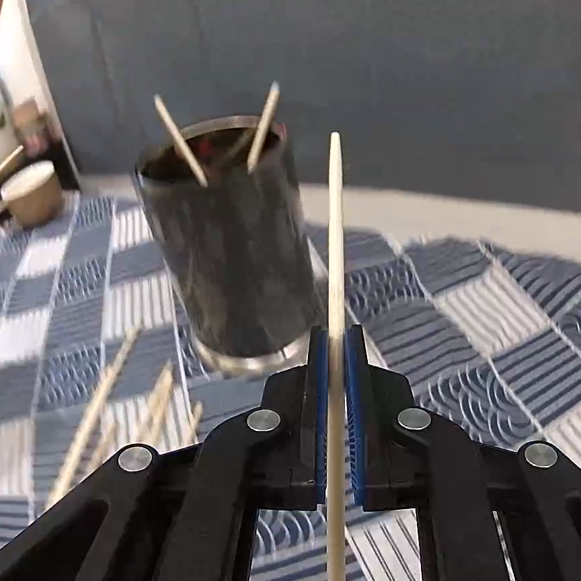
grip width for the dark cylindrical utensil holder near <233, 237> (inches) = 4
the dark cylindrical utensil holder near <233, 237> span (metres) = 0.19
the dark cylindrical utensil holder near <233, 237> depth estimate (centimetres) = 24
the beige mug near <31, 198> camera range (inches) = 20
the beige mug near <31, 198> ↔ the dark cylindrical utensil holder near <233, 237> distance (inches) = 18
